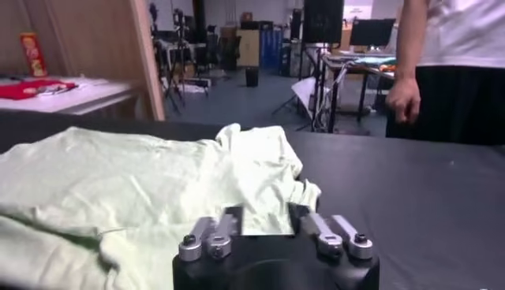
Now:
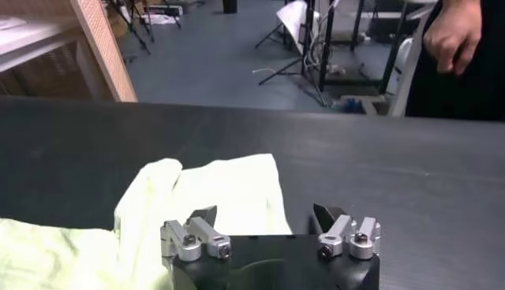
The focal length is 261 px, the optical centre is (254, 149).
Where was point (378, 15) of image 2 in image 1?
[382, 92]
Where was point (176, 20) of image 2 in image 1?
[205, 89]
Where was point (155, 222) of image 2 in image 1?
[210, 160]
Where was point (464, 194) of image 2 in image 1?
[375, 164]
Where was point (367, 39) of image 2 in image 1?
[373, 111]
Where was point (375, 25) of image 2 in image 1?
[380, 100]
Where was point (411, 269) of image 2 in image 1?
[335, 185]
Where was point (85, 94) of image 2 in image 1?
hidden
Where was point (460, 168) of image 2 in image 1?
[378, 155]
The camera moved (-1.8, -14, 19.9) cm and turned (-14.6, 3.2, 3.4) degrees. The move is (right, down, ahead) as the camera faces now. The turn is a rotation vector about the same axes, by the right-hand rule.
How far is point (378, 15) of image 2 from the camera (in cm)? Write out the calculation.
Match in image 1: (382, 92)
Lens distortion: small
Corrected for the turn = (382, 92) rotated by (14.6, -3.2, -3.4) degrees = (370, 11)
Disparity in x = 370 − 378 = -8 px, too small to triangulate
Depth ≈ 307.4 cm
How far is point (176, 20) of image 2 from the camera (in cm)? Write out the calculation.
Match in image 1: (205, 89)
Lens distortion: small
Corrected for the turn = (205, 89) rotated by (14.6, -3.2, -3.4) degrees = (178, 15)
Disparity in y = 15 − 20 = -5 px, too small to triangulate
Depth ≈ 393.7 cm
